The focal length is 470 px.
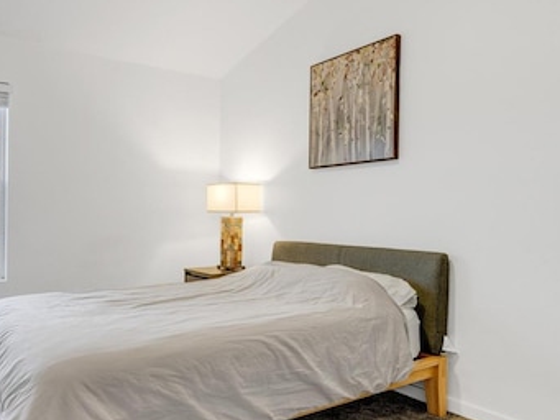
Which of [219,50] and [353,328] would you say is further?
[219,50]

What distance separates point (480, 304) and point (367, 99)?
1.41 meters

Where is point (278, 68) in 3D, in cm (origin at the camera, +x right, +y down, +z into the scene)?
(-4, -111, 385)

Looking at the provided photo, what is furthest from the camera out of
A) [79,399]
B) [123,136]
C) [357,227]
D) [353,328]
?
[123,136]

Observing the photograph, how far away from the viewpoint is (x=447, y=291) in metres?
2.67

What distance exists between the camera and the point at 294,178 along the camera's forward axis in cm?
366

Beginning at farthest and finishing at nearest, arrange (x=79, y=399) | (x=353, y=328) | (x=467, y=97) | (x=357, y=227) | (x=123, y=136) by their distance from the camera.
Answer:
1. (x=123, y=136)
2. (x=357, y=227)
3. (x=467, y=97)
4. (x=353, y=328)
5. (x=79, y=399)

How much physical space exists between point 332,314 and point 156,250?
223 cm

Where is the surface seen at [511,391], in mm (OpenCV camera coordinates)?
(1145, 920, 2417)

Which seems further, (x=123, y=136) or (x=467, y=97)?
(x=123, y=136)

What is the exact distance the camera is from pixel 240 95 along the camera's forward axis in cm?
422

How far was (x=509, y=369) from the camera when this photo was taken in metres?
2.43

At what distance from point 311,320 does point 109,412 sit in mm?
994

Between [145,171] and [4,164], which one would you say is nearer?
[4,164]

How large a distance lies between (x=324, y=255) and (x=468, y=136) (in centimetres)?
114

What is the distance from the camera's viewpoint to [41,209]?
133 inches

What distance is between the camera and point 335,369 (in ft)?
6.90

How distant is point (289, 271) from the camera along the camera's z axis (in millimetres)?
2842

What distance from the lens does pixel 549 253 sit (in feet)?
7.63

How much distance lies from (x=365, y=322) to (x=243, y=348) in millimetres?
723

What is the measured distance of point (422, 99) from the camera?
9.45 feet

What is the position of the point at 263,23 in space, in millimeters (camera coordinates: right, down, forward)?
(-153, -1417, 3772)

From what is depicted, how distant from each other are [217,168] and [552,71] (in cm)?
277
